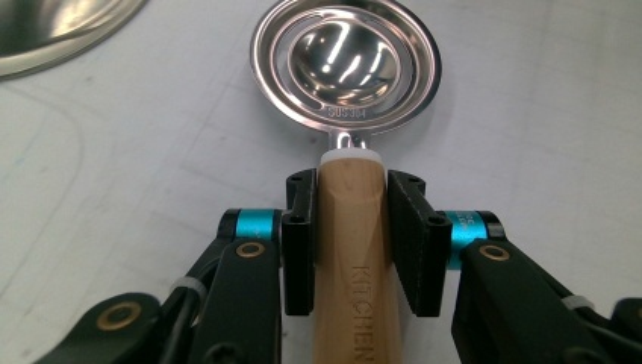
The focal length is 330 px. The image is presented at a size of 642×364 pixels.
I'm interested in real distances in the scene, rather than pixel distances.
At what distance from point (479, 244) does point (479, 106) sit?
8.3cm

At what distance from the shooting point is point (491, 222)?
7.7cm

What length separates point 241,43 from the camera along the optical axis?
5.61 inches

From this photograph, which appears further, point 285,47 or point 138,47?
point 138,47

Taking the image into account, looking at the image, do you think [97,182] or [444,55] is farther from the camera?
[444,55]

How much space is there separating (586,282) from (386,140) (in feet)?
0.272

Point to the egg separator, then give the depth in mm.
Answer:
(345, 64), 118 mm

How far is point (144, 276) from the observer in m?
0.109

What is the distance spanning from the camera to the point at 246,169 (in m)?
0.123

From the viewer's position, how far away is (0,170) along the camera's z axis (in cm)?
12.1

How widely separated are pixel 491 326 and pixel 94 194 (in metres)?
0.129

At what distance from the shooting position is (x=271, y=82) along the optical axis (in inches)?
4.31

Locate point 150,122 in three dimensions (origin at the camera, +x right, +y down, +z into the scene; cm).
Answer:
(-6.7, -2.4, 12.9)

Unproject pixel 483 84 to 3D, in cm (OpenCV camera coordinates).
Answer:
(6.8, -4.1, 13.7)

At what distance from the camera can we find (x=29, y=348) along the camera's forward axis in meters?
0.101

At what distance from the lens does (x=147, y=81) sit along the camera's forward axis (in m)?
0.135

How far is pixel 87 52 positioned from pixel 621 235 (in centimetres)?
22.2
